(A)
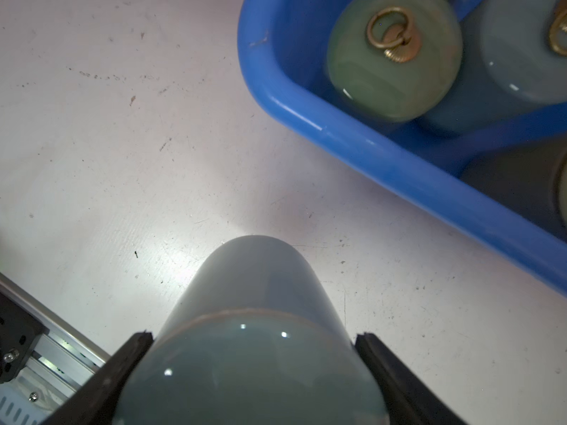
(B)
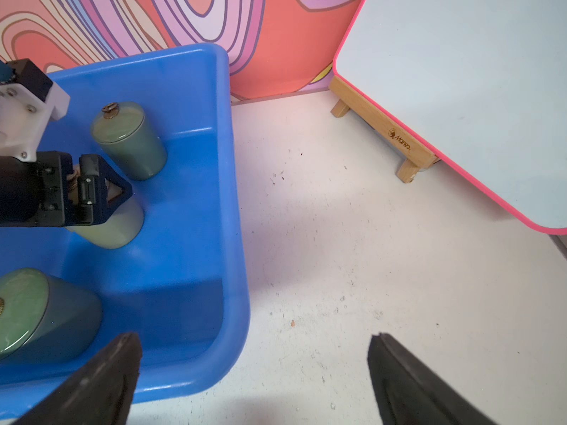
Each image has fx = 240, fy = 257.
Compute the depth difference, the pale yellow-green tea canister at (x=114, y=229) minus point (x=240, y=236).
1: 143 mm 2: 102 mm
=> 2: 102 mm
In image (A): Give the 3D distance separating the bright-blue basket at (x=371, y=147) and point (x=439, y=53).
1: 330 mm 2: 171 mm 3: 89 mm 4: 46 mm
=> 3: 89 mm
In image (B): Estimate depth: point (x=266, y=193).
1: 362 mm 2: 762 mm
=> 1: 362 mm
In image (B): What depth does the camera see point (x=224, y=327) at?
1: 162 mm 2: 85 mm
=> 1: 162 mm
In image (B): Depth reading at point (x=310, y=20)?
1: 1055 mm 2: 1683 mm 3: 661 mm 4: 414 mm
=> 4: 414 mm
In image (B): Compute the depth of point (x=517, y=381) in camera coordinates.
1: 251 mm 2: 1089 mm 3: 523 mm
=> 1: 251 mm
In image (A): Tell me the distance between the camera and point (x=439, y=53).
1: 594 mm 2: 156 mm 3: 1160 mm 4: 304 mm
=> 2: 156 mm
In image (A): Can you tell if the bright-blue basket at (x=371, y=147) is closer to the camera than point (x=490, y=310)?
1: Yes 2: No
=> 1: Yes
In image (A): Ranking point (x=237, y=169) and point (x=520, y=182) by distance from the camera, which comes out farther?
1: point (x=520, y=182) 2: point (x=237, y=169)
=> 2: point (x=237, y=169)
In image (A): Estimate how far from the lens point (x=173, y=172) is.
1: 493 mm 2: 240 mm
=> 2: 240 mm
